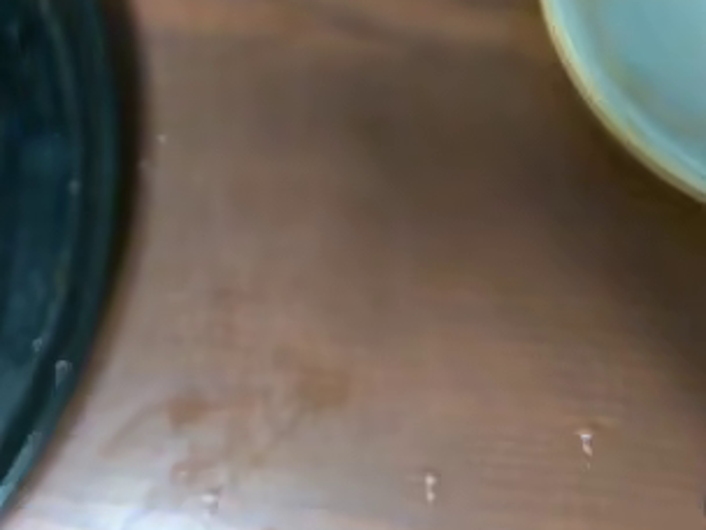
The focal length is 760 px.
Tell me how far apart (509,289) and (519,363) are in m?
0.024

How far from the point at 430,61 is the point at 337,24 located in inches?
1.36

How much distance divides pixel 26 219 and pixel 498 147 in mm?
158

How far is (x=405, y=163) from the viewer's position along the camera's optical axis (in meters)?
0.253

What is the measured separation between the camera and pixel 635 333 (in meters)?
0.246

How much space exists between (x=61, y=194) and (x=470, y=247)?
0.445 feet

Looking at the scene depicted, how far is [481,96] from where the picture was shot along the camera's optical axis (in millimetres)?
257

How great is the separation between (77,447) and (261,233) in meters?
0.090

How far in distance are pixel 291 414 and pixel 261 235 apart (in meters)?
0.059

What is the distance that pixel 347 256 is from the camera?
0.248 meters

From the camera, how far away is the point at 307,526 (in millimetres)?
235

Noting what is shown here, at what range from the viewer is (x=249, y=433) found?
23.9 centimetres

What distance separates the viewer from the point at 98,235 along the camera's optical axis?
0.796ft

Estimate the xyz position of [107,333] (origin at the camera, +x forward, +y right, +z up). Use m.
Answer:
(0.243, -0.080, -0.022)

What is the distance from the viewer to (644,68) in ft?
0.832

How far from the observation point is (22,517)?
0.234 m

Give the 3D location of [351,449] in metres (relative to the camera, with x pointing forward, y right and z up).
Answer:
(0.239, -0.001, -0.058)

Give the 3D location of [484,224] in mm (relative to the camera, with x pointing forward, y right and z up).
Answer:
(250, 43, 13)
